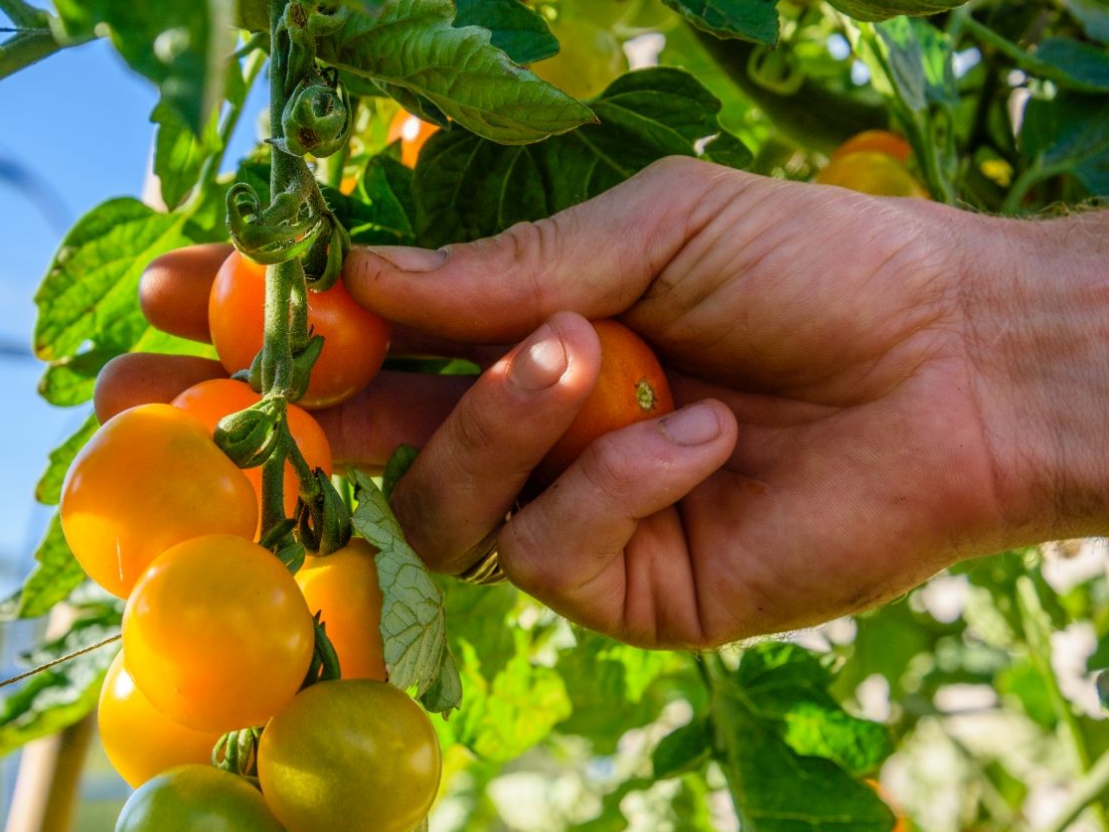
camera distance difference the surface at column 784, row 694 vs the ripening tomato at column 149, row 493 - 17 cm
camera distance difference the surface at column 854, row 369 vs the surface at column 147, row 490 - 14 cm
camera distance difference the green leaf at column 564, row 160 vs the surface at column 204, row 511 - 10 cm
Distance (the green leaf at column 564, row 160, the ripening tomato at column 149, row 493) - 15 cm
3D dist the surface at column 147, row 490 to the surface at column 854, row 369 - 21 cm
